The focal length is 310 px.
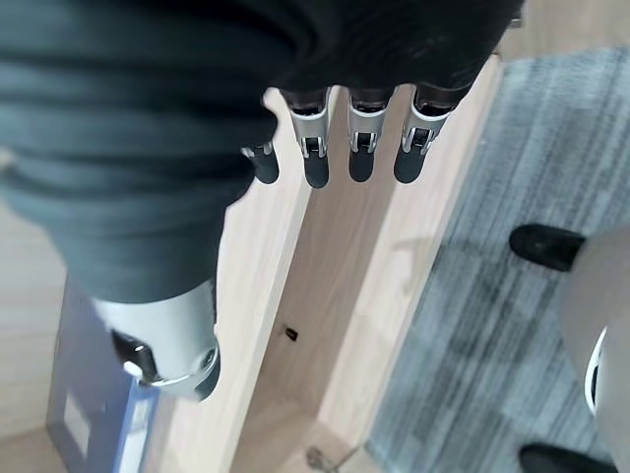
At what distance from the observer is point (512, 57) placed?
0.497 metres

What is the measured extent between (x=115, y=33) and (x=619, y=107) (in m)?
0.718

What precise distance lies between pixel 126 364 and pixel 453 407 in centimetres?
68.0

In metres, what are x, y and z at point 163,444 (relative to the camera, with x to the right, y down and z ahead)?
(-0.173, 0.242, 0.388)

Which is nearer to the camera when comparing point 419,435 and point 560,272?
point 560,272

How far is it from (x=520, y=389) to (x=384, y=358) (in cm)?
23.0

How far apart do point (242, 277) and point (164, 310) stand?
265 millimetres

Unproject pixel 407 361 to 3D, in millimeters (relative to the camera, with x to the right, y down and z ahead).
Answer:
(221, 227, 646)

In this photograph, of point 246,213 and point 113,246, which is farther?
point 246,213

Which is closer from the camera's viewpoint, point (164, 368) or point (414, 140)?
point (164, 368)

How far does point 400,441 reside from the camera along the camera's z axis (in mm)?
645

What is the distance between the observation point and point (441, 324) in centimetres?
61.3

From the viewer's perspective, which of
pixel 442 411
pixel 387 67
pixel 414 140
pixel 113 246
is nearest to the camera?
pixel 113 246

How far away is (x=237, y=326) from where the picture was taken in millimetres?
324

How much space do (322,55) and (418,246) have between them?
56.5cm

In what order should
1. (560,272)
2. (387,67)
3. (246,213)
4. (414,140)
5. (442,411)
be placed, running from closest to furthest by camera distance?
1. (387,67)
2. (414,140)
3. (246,213)
4. (560,272)
5. (442,411)

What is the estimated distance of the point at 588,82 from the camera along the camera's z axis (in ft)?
1.647

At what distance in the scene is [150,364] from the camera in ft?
0.220

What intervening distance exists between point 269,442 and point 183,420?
0.885 ft

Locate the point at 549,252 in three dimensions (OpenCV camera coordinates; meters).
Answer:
(0.412, 0.000, 0.511)

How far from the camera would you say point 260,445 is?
556mm

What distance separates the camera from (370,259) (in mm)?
630

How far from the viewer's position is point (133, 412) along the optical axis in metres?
0.340
